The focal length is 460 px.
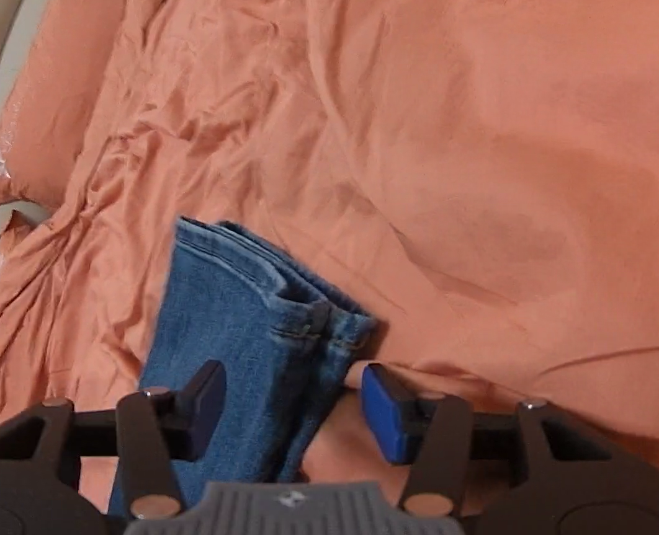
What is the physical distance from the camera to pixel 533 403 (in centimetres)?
9.8

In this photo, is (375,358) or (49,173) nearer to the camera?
(375,358)

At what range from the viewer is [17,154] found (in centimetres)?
90.0

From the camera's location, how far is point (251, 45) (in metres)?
0.319

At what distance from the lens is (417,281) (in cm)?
16.6

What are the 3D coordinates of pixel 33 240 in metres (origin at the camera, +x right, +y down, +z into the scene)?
(-0.637, -0.057, 0.855)

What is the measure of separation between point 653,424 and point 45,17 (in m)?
1.310

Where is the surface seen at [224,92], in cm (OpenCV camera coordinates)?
(-7.8, -13.3, 32.8)

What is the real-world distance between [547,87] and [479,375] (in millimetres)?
94

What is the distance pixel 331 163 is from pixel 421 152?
0.217 ft

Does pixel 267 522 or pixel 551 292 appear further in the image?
pixel 551 292

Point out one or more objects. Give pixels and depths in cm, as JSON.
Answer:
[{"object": "leg hems", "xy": [299, 304], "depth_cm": 18.6}]

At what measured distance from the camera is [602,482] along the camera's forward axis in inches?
2.29

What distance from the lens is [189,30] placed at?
454mm

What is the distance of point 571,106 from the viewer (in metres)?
0.123

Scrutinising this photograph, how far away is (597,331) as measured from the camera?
102mm

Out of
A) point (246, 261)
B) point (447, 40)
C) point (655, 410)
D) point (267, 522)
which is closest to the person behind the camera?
point (267, 522)

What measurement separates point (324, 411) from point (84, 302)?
23.58 inches
